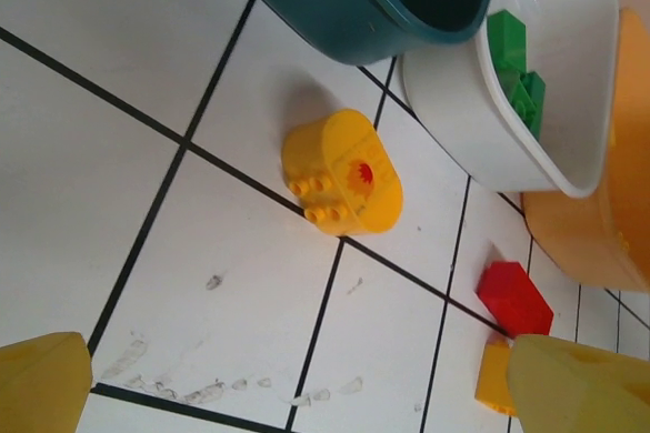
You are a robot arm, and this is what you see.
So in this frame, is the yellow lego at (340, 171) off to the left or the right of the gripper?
right
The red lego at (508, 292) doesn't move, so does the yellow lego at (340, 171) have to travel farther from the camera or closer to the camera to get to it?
farther
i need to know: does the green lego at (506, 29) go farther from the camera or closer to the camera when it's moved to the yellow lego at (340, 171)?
closer
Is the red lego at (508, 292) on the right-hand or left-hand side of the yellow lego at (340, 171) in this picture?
right
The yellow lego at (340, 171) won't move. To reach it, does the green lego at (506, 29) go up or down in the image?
down
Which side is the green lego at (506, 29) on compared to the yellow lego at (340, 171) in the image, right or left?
right
